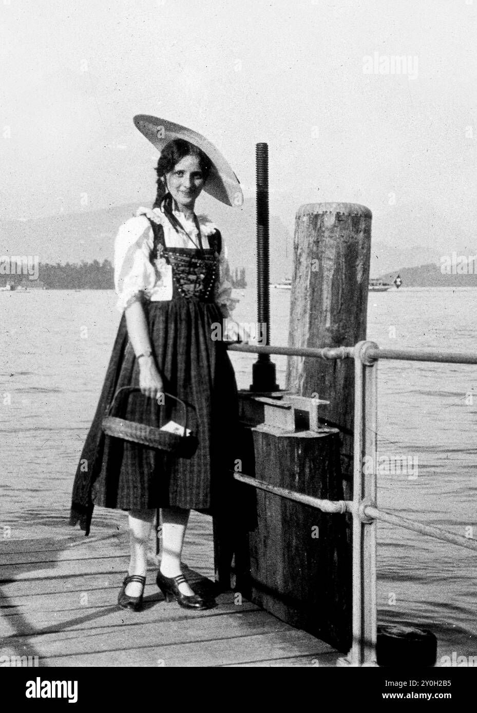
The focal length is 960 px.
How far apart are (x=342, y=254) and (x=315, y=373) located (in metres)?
0.48

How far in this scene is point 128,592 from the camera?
3.54 m

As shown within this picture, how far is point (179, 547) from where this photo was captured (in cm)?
352

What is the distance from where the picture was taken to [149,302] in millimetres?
3412

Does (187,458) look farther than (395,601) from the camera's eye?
No

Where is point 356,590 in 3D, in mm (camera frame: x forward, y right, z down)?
(2939, 362, 720)

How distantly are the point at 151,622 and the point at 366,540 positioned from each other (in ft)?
2.98

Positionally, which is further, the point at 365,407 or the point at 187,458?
the point at 187,458

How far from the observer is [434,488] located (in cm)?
1251

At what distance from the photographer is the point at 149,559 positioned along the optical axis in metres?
4.39

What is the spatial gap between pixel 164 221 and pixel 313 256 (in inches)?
26.8

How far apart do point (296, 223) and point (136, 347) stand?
97 centimetres

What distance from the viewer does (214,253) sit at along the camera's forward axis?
3510mm

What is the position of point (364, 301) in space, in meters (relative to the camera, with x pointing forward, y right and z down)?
(3.89, 0.51, -0.22)

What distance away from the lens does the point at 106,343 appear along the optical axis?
3647cm

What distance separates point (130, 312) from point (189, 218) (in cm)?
44

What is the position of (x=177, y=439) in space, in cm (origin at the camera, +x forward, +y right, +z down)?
(319, -20, 28)

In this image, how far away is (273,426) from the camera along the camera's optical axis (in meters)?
3.48

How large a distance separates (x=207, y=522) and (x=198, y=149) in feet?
24.3

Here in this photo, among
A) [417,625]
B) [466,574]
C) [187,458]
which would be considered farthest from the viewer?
[466,574]

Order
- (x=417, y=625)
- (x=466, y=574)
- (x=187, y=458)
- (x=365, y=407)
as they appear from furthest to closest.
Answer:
(x=466, y=574)
(x=417, y=625)
(x=187, y=458)
(x=365, y=407)

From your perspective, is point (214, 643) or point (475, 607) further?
point (475, 607)

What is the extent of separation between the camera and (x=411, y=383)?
77.5 ft
